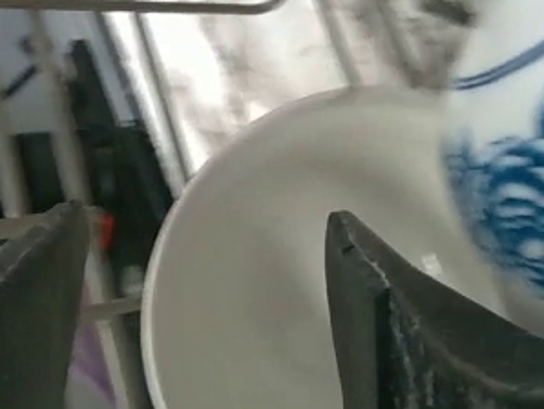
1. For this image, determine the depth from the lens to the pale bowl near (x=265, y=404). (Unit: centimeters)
20.7 centimeters
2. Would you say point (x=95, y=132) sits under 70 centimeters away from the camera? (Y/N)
Y
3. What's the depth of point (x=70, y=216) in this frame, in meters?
0.138 meters
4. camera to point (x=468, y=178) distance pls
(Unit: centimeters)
12.0 centimeters
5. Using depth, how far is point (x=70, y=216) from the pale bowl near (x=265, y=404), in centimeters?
9.5 centimeters
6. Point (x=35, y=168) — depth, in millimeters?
452 millimeters
